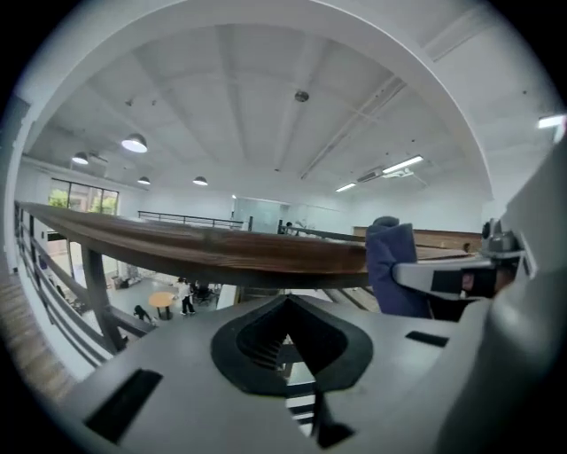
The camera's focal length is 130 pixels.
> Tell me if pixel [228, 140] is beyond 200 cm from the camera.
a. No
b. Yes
b.
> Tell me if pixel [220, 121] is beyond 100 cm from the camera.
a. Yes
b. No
a.
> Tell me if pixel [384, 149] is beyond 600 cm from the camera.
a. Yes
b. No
b.
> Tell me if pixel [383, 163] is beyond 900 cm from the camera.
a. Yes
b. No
b.
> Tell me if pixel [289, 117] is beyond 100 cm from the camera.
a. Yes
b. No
a.
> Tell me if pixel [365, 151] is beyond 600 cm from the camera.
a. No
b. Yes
a.
